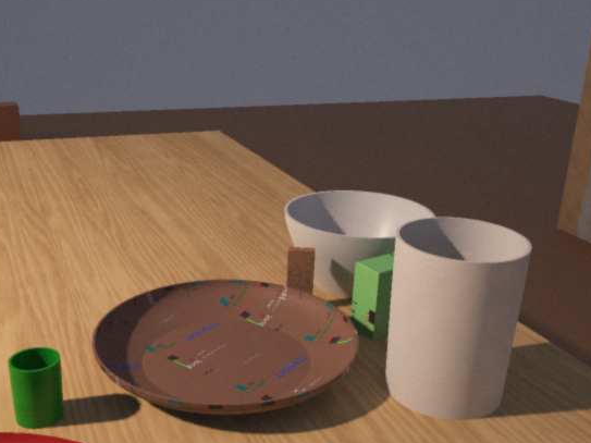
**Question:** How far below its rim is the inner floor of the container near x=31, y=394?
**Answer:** roughly 1.5 inches

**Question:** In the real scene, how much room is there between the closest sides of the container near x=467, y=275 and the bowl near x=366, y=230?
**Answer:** roughly 3.7 inches

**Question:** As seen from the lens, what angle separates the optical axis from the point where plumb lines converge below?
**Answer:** roughly 71 degrees

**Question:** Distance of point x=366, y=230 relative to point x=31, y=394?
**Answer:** roughly 17.7 inches

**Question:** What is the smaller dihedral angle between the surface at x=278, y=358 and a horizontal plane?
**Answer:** roughly 0 degrees

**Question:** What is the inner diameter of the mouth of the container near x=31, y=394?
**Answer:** roughly 1.3 inches

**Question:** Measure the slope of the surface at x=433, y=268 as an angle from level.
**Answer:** roughly 89 degrees

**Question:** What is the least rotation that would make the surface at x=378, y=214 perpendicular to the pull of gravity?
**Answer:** roughly 70 degrees

